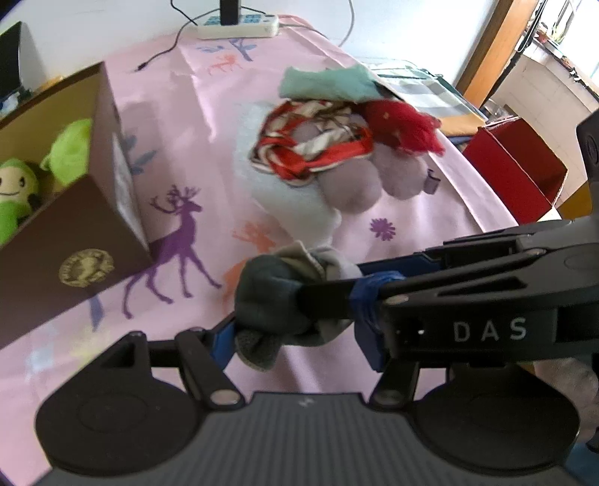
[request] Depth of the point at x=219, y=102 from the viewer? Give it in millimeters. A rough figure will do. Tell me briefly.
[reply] Around 318 mm.
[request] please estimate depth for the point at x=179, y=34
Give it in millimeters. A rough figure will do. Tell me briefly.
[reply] About 433 mm from the camera.
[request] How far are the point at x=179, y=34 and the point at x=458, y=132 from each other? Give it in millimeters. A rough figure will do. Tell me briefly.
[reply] Approximately 673 mm.
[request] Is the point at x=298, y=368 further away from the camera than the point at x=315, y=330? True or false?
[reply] true
